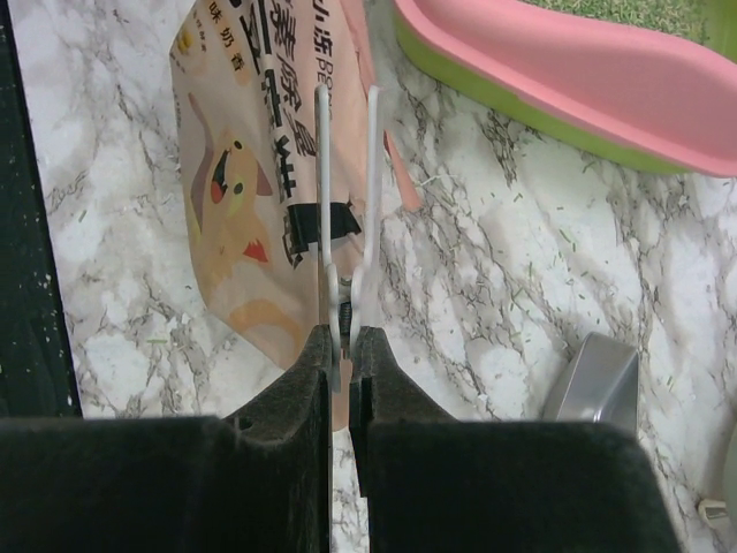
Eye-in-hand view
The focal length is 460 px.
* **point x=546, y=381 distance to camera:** 40 cm
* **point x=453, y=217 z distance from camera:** 40 cm
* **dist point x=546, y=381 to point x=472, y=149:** 22 cm
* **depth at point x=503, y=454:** 3 cm
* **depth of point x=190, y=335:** 35 cm
